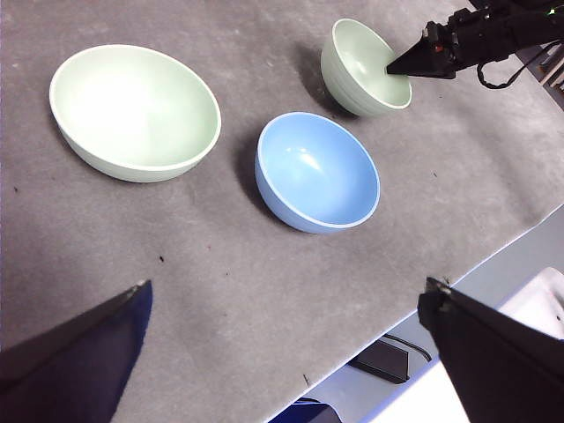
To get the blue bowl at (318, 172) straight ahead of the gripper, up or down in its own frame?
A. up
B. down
B

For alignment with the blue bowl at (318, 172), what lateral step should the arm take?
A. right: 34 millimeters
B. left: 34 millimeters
A

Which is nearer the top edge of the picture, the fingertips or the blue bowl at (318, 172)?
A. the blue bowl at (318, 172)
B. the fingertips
A

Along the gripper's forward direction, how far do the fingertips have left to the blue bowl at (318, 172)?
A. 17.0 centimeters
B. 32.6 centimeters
B

